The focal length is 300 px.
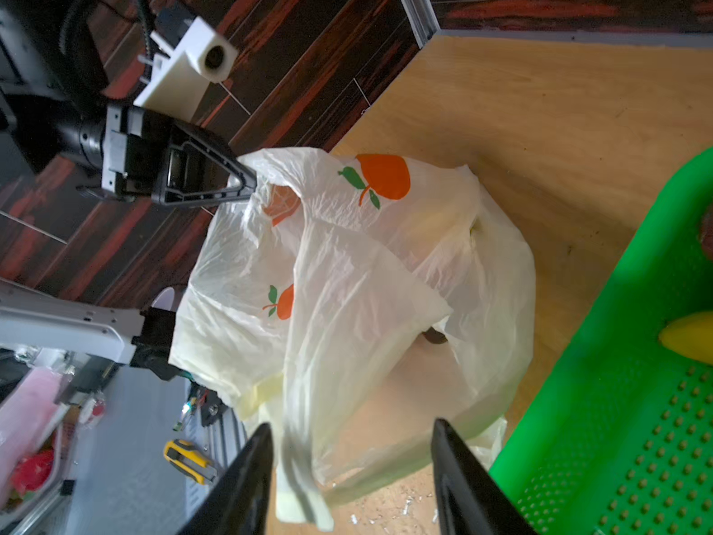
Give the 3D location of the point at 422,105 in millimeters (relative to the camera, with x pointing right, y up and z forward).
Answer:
(125, 286, 571)

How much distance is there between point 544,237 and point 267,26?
0.618m

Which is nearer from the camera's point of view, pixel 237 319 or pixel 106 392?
pixel 237 319

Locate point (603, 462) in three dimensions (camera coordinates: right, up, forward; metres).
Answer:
(0.178, -0.132, 0.227)

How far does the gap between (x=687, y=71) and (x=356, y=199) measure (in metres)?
0.389

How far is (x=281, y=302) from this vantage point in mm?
220

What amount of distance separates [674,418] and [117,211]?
2.881 ft

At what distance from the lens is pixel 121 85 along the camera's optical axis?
540mm

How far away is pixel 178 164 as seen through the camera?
0.242 metres

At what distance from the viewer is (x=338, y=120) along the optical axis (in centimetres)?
74.9

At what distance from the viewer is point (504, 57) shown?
50.0cm

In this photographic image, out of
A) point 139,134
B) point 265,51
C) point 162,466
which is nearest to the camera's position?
point 139,134

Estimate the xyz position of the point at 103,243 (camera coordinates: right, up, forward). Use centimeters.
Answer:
(-56.6, 5.0, 66.1)

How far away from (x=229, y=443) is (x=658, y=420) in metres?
0.496

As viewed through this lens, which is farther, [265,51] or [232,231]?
[265,51]

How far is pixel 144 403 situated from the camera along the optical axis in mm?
651

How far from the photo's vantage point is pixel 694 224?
196 mm

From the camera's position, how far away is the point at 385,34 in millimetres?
692

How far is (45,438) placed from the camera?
2.684ft

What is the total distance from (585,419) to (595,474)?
0.205 feet

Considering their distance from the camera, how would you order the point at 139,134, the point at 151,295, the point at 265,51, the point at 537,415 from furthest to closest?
the point at 151,295 → the point at 265,51 → the point at 139,134 → the point at 537,415

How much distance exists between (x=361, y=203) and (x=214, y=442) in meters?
0.454

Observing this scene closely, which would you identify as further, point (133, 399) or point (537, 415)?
point (133, 399)
